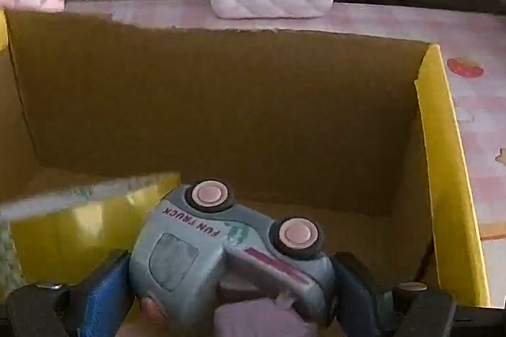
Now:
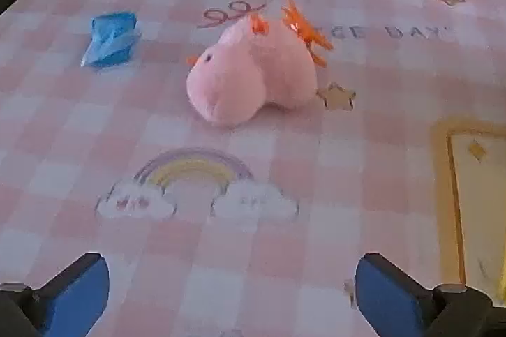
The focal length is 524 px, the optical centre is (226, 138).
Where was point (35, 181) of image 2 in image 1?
out of view
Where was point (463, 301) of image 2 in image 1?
on the gripper
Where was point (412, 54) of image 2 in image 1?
out of view
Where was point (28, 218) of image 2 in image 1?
out of view
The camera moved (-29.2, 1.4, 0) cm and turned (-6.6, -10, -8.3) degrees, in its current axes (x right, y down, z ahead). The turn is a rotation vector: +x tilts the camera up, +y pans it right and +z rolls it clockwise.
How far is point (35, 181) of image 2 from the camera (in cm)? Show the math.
Same point in image 1: out of view, so can't triangulate
Depth ≈ 28.5 cm
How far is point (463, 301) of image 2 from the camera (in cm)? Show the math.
Same point in image 1: it moves with the camera, so can't triangulate
Depth ≈ 8.4 cm
